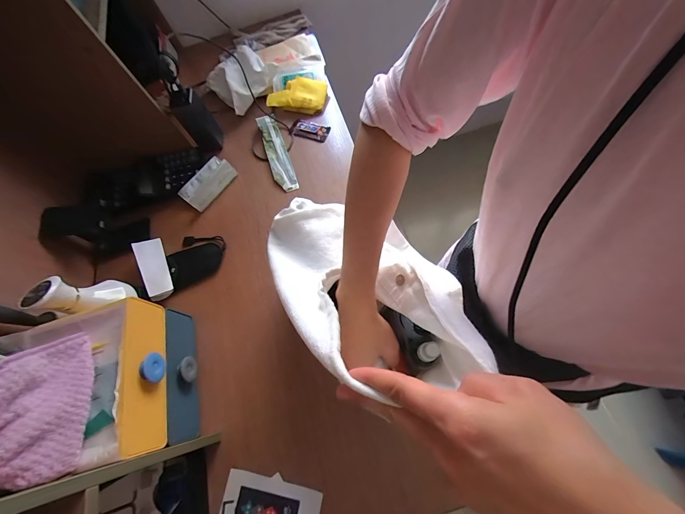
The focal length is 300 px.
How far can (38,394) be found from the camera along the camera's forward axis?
1.087ft

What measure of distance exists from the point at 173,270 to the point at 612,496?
626mm

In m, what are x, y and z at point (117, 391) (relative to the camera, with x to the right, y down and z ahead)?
(-0.272, 0.162, 0.360)

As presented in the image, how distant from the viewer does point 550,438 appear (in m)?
0.138

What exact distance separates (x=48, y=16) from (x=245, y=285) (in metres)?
0.483

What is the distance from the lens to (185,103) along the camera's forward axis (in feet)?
1.875

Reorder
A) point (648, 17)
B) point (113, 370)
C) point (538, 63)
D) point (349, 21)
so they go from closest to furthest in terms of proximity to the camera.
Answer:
1. point (648, 17)
2. point (538, 63)
3. point (113, 370)
4. point (349, 21)

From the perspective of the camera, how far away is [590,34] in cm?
15.8

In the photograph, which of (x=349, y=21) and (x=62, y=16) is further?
(x=349, y=21)

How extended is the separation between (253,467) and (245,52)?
841 millimetres

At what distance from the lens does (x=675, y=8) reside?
0.423ft

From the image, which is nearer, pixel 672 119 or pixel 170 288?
pixel 672 119

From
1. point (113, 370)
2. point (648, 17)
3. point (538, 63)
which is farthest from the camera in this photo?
point (113, 370)

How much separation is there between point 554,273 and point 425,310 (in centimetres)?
11.3

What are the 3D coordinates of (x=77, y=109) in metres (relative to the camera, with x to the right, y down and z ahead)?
(-0.532, -0.296, 0.599)

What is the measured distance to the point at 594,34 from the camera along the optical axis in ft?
0.513

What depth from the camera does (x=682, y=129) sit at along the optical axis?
138mm

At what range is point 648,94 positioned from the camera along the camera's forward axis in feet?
0.470

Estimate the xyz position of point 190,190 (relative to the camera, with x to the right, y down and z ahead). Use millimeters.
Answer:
(-322, -142, 630)

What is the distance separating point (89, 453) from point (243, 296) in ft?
0.910

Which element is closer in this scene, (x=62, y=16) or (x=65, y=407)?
(x=65, y=407)

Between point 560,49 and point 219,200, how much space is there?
59.3 centimetres

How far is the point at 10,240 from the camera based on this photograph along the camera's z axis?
0.489 m
